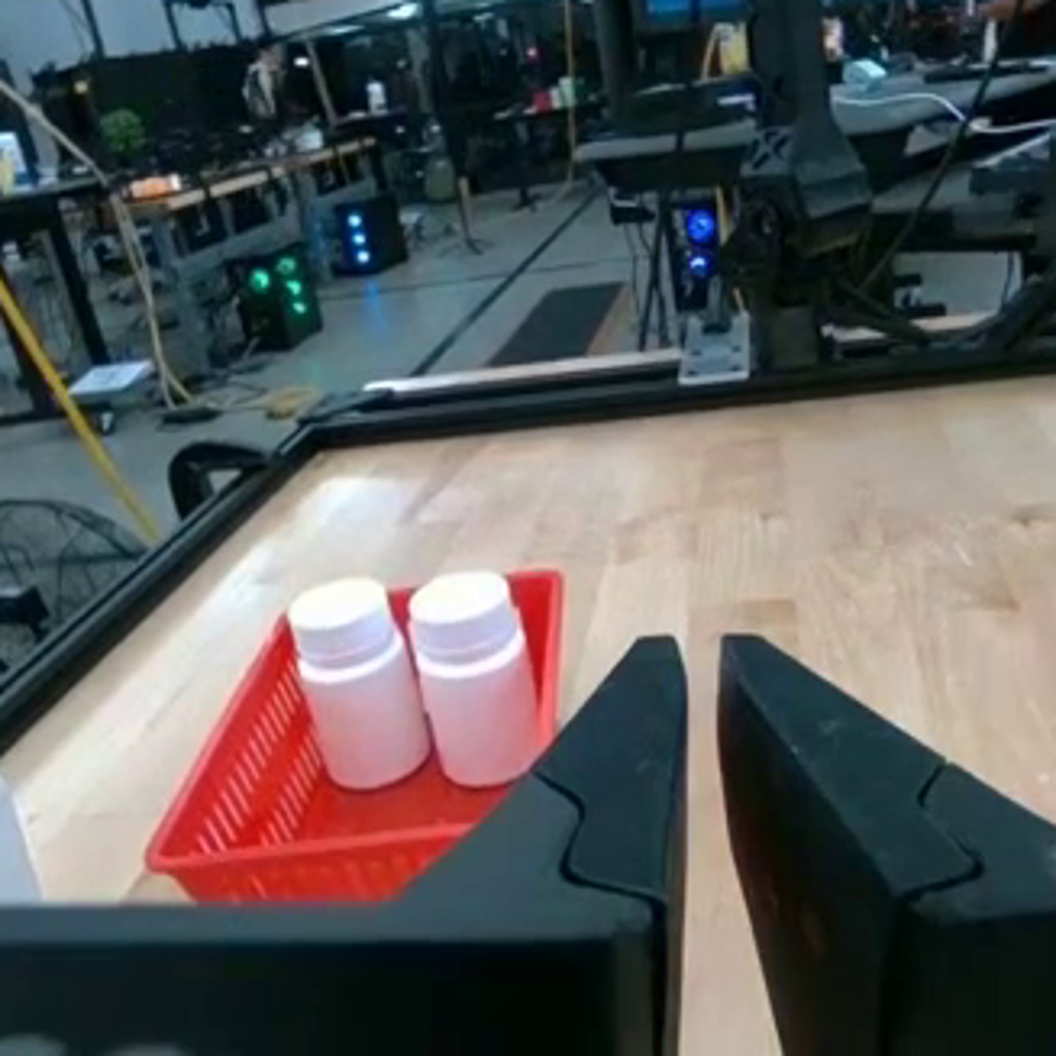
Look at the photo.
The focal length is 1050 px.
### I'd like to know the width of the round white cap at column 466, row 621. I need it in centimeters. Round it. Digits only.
4

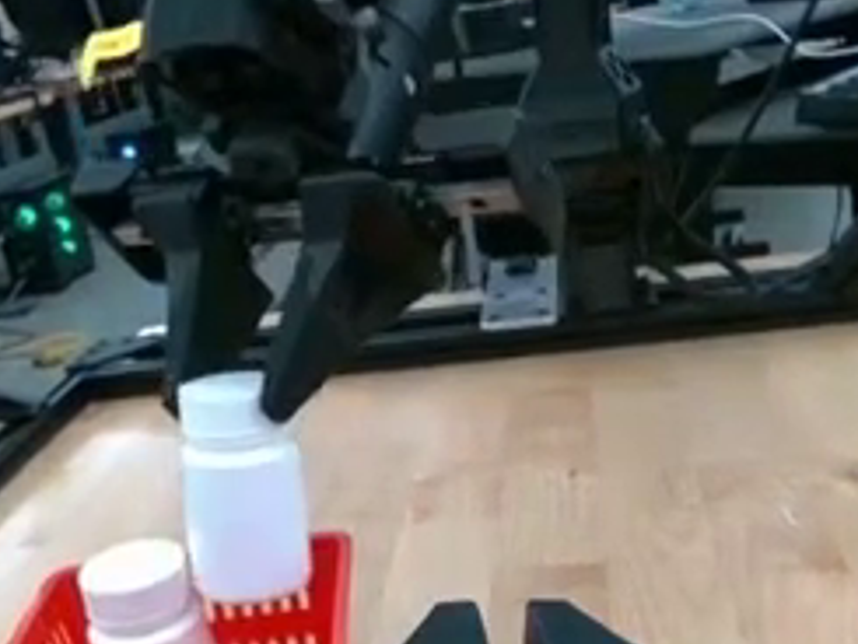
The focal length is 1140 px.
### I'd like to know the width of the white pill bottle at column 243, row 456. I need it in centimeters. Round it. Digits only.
4

